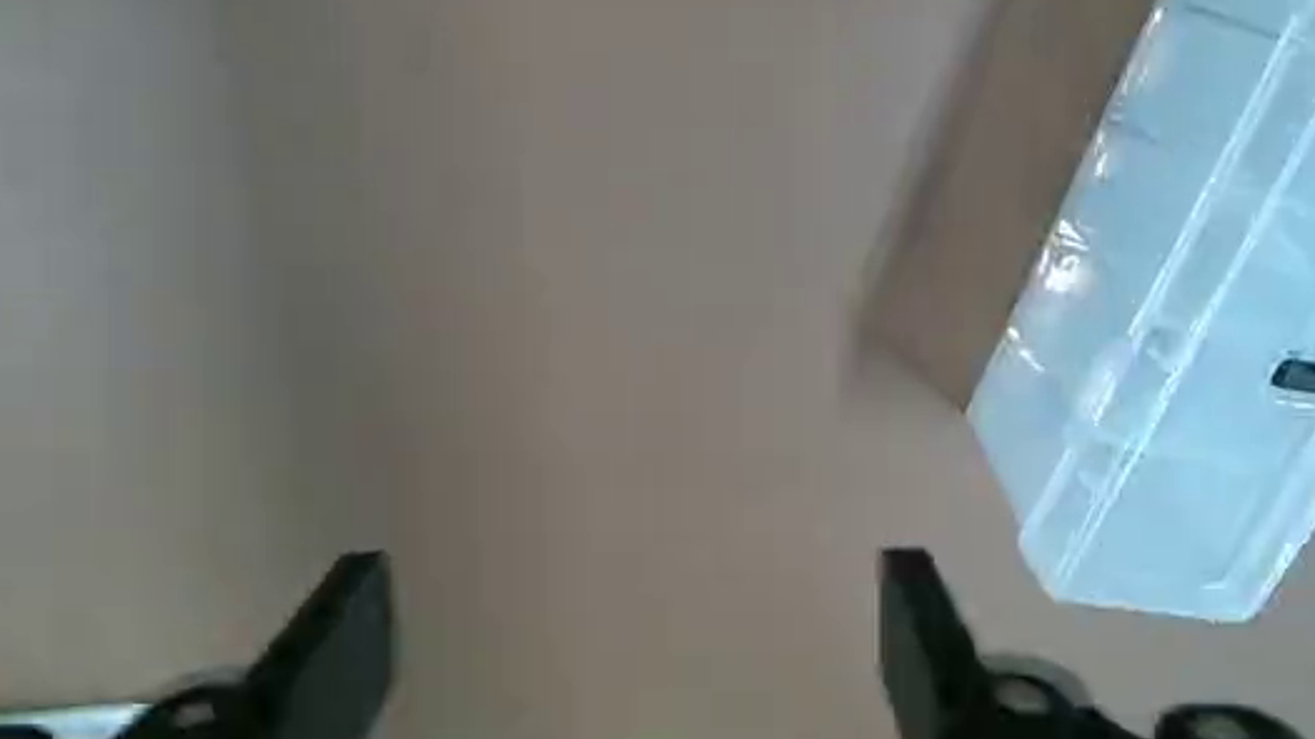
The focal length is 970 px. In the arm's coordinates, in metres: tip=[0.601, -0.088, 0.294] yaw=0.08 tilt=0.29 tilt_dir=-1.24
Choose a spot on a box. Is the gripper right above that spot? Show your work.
Box: at (1256, 349)
Spot straight below the gripper: (628, 94)
Offset right in the image ≈ 0.254 m
Offset up in the image ≈ -0.094 m
Image right, in the arm's axes = (cos(yaw), sin(yaw)) = (cos(0.08), sin(0.08)) = (0.997, 0.080)
Image up, in the arm's axes = (-sin(yaw), cos(yaw)) = (-0.080, 0.997)
Move = offset right × image right + offset up × image up = 0.254 × (0.997, 0.080) + (-0.094) × (-0.080, 0.997) = (0.261, -0.073) m
New position = tip + move = (0.601, -0.088) + (0.261, -0.073) = (0.862, -0.161) m
Distance to move = √(0.261² + (-0.073)²) = 0.271 m
Lined up (within 0.02 m)? 0.271 ≥ 0.02, so no
